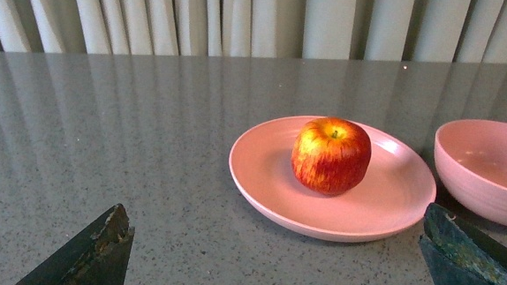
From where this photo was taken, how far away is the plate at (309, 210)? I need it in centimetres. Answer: Around 31.9 centimetres.
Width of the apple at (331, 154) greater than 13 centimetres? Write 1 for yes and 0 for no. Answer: 0
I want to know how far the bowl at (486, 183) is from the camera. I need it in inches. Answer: The depth is 10.9 inches.
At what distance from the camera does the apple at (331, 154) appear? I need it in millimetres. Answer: About 302 millimetres from the camera.
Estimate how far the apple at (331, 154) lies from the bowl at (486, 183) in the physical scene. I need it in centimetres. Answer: Best guess: 12.1 centimetres.
